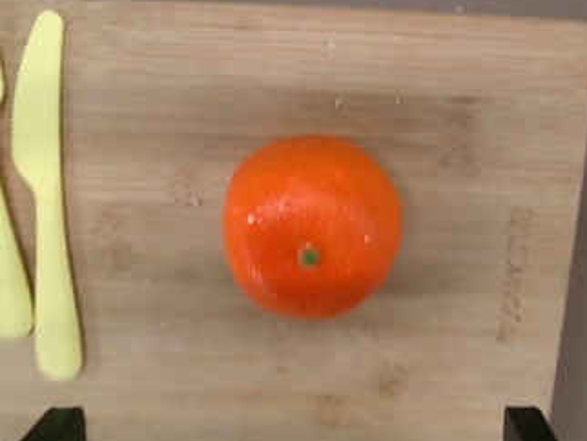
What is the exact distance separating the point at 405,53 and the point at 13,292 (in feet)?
0.691

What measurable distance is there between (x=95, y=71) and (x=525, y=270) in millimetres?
215

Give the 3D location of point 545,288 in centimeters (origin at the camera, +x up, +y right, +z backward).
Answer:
(-3.2, 12.0, -33.1)

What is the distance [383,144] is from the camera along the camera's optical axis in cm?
31.2

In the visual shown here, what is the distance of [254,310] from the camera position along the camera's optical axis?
13.55 inches

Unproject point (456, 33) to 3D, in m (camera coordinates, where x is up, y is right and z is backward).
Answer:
(0.080, 0.070, -0.294)

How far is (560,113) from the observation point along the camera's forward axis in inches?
11.88

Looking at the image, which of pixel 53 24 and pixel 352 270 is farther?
pixel 53 24

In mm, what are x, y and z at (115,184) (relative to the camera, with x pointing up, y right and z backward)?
(17, -80, -326)

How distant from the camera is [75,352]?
1.155 feet

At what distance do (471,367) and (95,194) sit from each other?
19.6cm

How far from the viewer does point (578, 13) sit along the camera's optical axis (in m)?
0.299

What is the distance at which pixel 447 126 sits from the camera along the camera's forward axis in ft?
1.009

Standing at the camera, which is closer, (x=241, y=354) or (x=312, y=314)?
(x=312, y=314)

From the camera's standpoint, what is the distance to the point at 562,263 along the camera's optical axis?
32.6 centimetres

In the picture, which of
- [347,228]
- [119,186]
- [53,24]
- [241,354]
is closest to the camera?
[347,228]

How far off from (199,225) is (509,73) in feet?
0.509

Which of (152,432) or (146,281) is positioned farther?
(152,432)

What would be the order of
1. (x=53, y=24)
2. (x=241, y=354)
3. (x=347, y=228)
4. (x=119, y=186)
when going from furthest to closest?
1. (x=241, y=354)
2. (x=119, y=186)
3. (x=53, y=24)
4. (x=347, y=228)

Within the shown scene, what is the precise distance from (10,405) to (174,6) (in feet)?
0.706

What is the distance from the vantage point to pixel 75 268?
34.2cm

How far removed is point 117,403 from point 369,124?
187 mm

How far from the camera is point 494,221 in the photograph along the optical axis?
1.053ft
